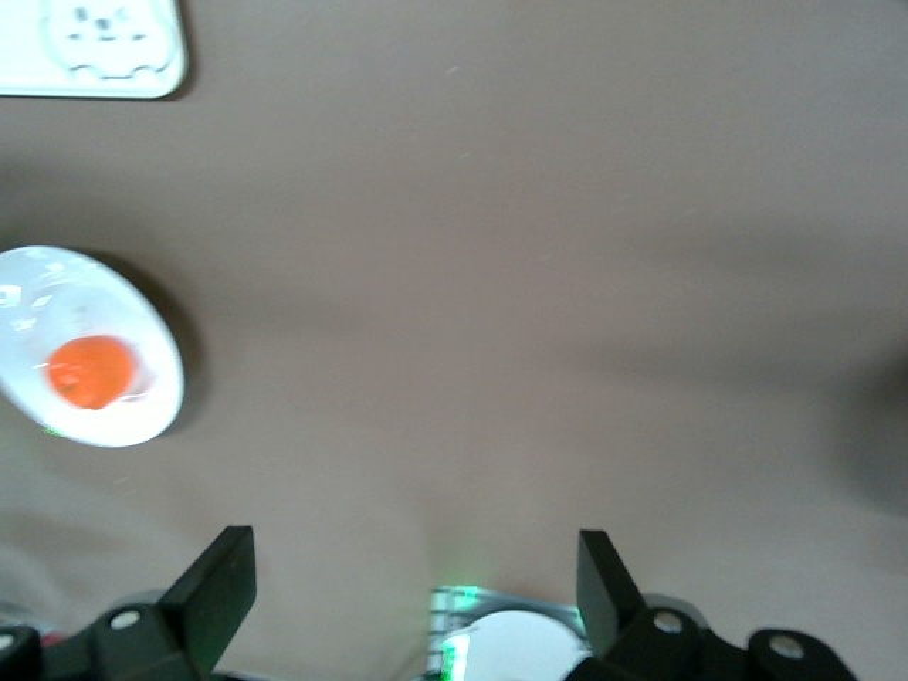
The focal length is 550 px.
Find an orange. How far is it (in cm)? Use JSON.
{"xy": [90, 369], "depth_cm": 53.1}
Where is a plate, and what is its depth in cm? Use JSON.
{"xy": [61, 297], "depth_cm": 55.6}
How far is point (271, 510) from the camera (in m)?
0.638
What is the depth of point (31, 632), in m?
0.107
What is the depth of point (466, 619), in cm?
66.1
